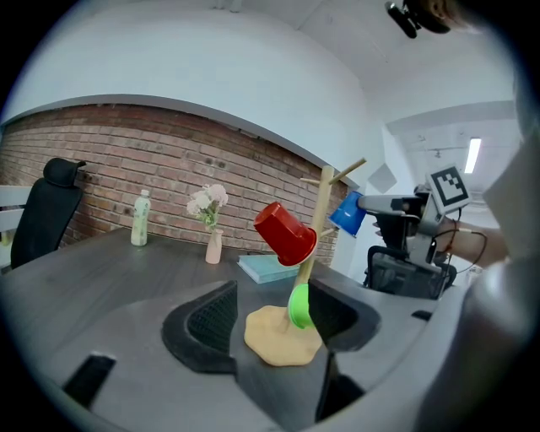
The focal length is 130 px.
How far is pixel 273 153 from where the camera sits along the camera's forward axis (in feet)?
2.51

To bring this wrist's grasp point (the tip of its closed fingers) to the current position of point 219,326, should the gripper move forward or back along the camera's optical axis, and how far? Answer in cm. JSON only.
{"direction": "back", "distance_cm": 3.7}

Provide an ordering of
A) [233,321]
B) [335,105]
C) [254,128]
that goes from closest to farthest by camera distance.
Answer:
[233,321] < [254,128] < [335,105]

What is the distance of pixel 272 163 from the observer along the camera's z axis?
76.9cm

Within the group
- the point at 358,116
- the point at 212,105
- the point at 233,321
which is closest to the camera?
the point at 233,321

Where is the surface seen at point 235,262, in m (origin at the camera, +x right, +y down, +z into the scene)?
(-0.153, 0.203, 0.522)

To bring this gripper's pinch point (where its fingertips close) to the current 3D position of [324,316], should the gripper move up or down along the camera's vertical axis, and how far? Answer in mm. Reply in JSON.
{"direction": "down", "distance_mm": 26}

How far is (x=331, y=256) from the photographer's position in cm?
107.2

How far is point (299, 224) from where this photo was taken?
172 mm

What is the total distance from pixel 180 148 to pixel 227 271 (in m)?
0.66

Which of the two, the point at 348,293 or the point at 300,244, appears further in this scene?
the point at 300,244

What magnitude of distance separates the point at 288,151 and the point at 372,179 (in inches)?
31.07

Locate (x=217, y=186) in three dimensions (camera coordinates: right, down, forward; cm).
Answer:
(-19.1, -10.4, 42.6)

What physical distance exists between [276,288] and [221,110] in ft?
2.65

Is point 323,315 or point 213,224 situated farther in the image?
point 213,224

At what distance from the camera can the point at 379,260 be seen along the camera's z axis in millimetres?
572

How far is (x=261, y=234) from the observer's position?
170 mm

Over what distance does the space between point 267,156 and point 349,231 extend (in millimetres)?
692

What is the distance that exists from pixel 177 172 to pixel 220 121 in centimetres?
35.9

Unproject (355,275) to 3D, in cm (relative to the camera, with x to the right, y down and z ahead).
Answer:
(75.7, 53.5, 95.9)

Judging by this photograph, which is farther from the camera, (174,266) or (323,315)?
(174,266)

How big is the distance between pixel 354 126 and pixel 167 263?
1.59 meters

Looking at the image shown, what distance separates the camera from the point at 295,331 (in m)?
0.21

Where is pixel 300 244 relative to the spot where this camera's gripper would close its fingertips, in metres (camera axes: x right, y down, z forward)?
(0.031, -0.016, 0.054)

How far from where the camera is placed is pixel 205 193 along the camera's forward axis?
380mm

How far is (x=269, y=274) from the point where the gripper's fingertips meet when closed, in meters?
0.35

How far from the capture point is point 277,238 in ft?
0.53
